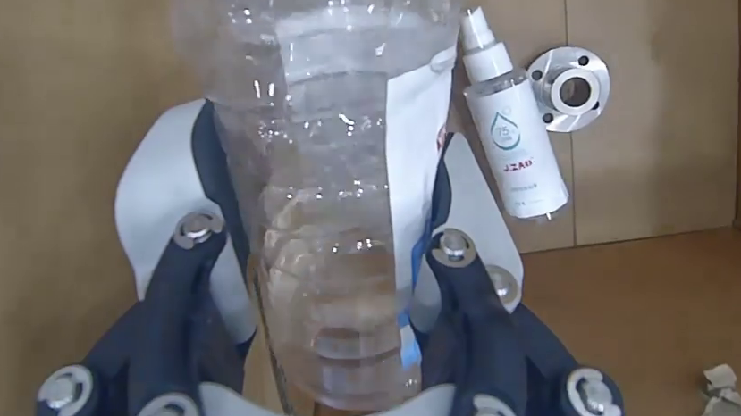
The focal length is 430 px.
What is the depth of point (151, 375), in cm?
6.5
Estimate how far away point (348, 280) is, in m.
0.113
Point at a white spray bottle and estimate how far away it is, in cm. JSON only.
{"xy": [499, 95], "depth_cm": 24.6}
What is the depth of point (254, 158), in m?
0.098
